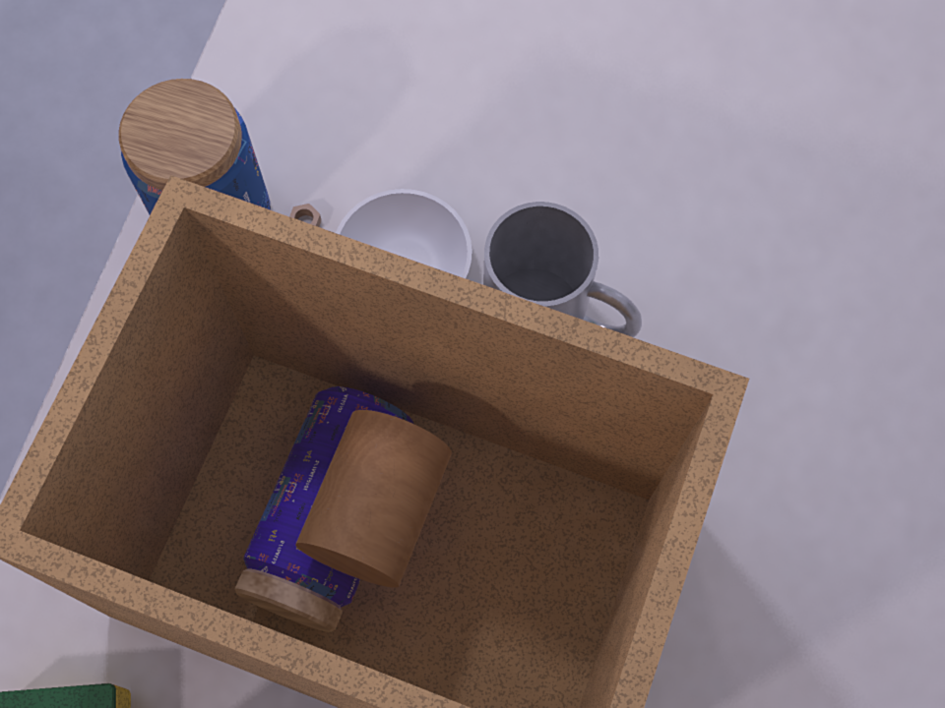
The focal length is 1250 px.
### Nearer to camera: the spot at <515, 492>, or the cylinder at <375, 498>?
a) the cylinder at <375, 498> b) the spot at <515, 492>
a

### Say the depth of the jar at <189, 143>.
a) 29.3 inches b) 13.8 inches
a

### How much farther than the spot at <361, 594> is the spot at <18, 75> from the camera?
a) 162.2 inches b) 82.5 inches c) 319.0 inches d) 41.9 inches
d

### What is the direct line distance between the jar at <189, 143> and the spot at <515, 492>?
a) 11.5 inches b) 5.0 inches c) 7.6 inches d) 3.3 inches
a

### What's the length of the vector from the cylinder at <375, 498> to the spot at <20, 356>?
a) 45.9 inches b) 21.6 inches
a

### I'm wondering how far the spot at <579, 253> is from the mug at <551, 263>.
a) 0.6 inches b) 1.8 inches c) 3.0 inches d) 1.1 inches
b

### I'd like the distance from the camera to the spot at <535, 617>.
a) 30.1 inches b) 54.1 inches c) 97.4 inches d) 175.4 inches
a

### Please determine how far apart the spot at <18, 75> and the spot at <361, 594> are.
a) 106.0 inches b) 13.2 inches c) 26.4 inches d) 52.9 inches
d

